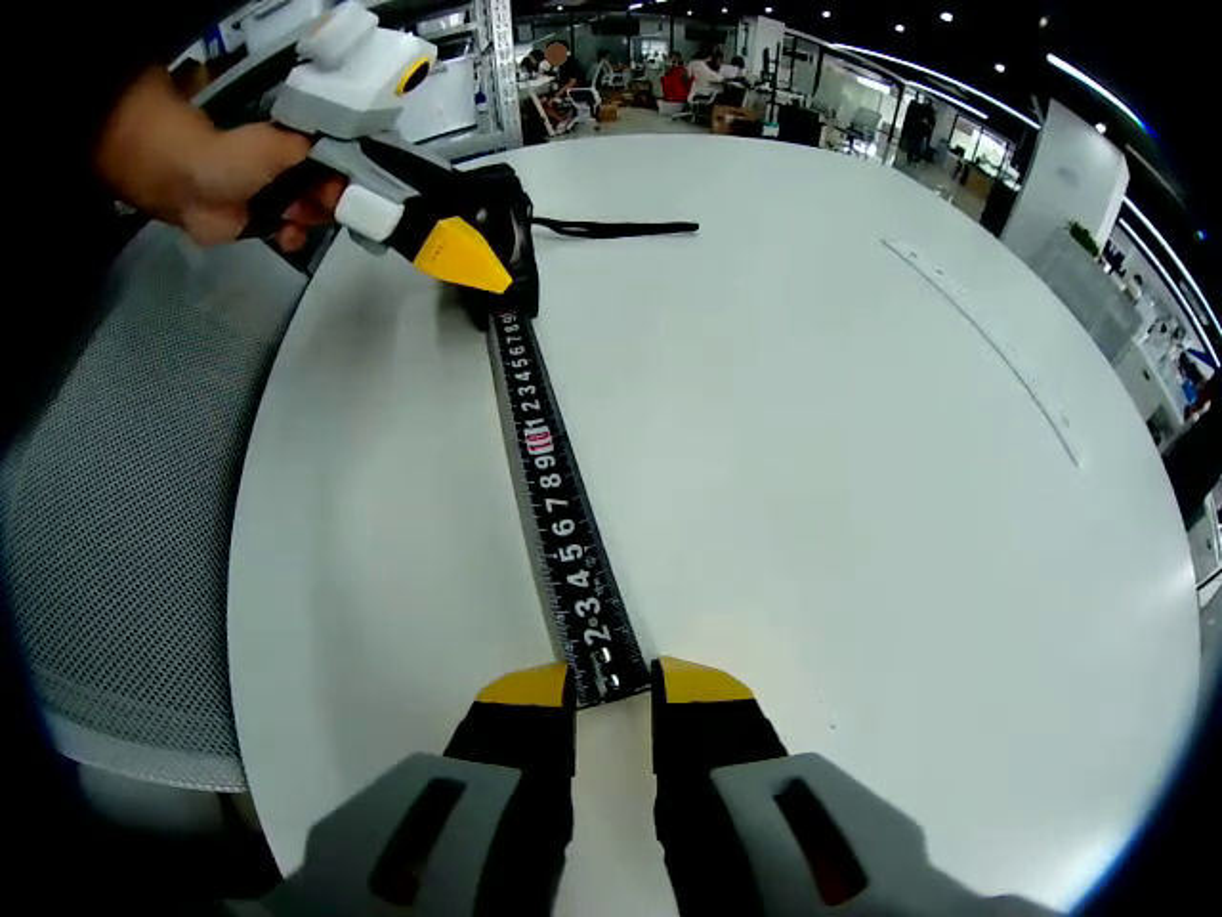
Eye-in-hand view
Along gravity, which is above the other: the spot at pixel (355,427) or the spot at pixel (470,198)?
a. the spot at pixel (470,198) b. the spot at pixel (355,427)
a
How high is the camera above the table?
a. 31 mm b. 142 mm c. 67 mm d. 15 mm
b
